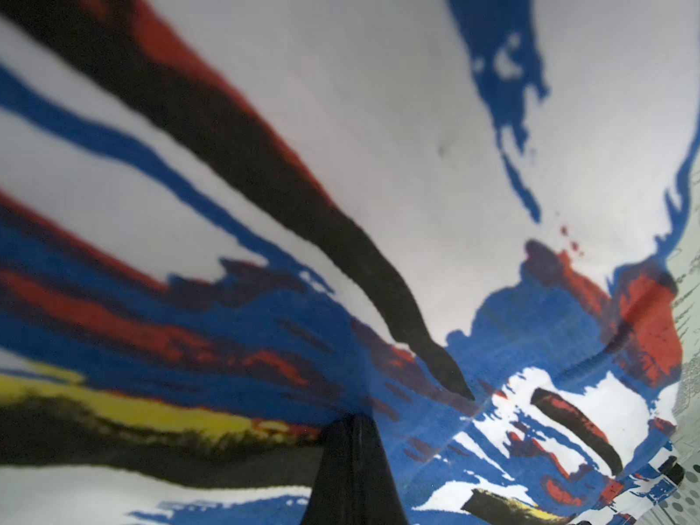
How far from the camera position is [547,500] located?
201 millimetres

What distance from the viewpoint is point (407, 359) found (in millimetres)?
89

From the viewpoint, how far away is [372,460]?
0.073 meters

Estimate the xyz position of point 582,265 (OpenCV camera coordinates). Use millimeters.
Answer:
(70, 1, 90)

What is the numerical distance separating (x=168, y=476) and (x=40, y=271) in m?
0.058

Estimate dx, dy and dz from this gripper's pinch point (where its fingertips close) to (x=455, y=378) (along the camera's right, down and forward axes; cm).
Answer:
(3.7, -1.3, 0.8)

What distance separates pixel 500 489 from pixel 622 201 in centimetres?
16.1

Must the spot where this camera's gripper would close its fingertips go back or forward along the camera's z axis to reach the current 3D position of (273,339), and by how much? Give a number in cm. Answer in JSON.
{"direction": "back", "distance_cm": 2.7}

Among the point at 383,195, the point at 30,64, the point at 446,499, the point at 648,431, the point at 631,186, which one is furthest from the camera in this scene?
the point at 648,431

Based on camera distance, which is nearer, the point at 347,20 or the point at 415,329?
the point at 347,20

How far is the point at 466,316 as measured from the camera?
8.7 centimetres

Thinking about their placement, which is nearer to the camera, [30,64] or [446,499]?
[30,64]

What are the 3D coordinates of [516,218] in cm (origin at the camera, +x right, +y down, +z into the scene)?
(4.2, -1.0, 7.4)

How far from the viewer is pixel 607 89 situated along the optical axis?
66mm

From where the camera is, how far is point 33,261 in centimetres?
4.5

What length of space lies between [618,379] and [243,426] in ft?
0.578

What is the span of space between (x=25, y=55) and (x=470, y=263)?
8.7cm

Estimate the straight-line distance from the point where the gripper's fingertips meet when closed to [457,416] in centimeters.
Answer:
4.8

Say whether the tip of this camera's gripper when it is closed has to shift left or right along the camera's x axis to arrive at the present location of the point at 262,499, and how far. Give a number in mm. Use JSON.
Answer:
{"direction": "left", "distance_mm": 27}

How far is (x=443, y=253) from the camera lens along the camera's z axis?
0.073m

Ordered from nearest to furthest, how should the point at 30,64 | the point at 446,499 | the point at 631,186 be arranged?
the point at 30,64
the point at 631,186
the point at 446,499

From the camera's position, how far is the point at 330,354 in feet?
0.251

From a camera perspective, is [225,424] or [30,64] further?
[225,424]

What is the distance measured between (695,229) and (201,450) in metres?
0.184

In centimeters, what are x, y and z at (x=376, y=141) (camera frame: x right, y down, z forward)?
(0.5, -2.1, 5.4)

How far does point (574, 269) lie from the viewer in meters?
0.089

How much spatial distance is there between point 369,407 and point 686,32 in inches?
4.66
